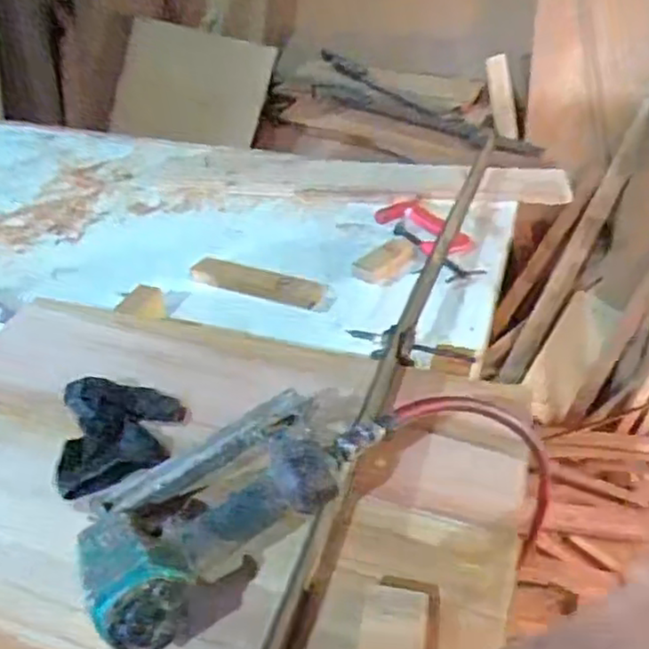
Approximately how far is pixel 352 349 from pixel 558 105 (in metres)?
1.46

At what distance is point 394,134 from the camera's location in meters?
1.96

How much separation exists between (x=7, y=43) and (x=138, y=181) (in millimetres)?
1536

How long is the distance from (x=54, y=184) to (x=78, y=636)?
95.7cm

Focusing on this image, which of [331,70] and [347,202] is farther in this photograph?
[331,70]

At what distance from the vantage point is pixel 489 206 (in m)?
1.18

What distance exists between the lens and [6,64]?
8.101 ft

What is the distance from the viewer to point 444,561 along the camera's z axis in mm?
558

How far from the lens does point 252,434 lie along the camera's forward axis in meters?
0.60

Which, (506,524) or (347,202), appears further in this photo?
(347,202)

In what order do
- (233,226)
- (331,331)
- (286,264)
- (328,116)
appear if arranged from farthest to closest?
(328,116)
(233,226)
(286,264)
(331,331)

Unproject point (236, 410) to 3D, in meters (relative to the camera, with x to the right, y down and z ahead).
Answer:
(-0.090, 0.087, 0.698)

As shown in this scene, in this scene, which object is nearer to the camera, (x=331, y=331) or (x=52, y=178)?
(x=331, y=331)

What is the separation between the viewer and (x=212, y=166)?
1.26 metres

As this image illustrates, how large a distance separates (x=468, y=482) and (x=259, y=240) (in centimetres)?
58.7

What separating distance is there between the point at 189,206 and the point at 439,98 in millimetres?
1147

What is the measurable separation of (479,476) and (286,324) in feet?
1.23

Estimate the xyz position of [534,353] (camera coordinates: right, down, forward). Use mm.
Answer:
(613, 84, 2005)

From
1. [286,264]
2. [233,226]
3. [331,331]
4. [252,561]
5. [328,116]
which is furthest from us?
[328,116]

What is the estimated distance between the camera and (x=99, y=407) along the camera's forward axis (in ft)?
2.21

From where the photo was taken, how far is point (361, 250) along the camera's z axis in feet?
3.43

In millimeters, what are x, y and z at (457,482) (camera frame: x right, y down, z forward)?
(120, 142, 619)

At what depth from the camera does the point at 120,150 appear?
1.35 metres
